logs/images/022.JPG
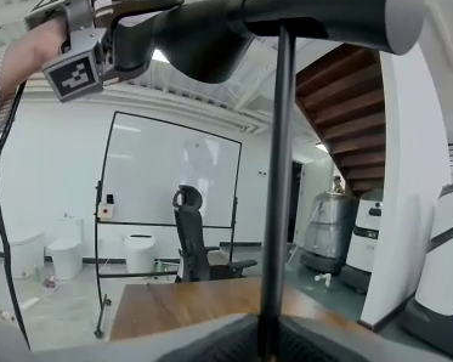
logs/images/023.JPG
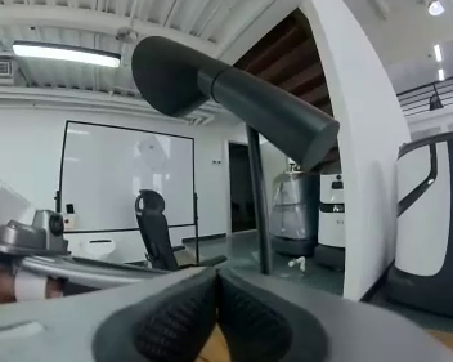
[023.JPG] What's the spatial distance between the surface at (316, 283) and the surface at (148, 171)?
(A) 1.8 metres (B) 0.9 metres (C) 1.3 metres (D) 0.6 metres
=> A
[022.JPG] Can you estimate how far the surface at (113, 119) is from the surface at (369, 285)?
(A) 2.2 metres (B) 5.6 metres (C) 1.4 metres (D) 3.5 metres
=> A
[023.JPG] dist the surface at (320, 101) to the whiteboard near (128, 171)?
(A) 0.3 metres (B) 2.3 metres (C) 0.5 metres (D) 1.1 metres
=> B
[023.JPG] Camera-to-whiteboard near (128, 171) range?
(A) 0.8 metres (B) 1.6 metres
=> B
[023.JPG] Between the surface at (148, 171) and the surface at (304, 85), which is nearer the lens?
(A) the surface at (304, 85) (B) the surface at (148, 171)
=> B
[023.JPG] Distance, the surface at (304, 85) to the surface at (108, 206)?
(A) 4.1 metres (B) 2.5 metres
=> B
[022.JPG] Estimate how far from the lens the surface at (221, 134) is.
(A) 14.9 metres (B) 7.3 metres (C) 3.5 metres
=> C
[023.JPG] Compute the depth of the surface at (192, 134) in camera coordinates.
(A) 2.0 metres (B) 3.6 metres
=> B
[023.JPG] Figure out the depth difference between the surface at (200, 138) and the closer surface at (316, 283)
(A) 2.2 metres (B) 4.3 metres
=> A
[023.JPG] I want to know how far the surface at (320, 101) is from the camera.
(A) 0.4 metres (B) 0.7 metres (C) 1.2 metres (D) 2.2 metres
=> D
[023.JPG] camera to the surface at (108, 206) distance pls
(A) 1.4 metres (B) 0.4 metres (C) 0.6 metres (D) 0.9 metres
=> A
